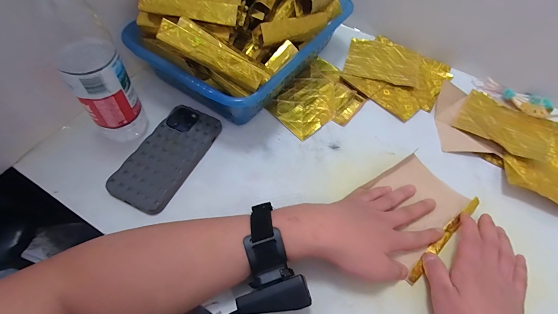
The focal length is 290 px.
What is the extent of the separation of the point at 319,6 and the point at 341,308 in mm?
411

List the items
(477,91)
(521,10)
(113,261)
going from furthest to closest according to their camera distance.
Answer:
(521,10) → (477,91) → (113,261)

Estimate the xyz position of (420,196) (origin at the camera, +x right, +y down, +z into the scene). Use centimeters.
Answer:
(19.3, 5.4, 39.6)

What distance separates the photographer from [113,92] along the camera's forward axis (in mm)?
338

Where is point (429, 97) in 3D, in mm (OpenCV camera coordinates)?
(260, -104, 501)

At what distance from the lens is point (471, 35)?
2.115 feet

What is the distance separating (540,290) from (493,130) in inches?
9.05

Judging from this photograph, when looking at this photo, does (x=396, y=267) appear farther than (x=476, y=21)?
No

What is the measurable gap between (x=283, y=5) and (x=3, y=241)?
2.381 ft

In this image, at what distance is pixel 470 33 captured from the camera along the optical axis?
645 mm

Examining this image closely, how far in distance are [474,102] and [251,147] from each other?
0.387 meters

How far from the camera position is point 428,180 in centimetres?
40.9

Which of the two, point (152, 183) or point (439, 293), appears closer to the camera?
point (439, 293)

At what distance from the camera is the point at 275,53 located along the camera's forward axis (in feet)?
1.392

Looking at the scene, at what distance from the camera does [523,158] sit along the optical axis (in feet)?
1.403

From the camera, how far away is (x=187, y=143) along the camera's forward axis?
0.405 metres

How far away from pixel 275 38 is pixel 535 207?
16.96 inches

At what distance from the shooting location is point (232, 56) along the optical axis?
356 millimetres

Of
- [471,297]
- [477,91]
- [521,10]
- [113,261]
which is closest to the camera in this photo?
[113,261]

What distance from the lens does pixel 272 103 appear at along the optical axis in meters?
0.468

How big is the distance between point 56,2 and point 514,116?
25.12 inches

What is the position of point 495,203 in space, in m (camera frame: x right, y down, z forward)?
(0.303, 0.065, 0.405)

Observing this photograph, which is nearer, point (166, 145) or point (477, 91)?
point (166, 145)
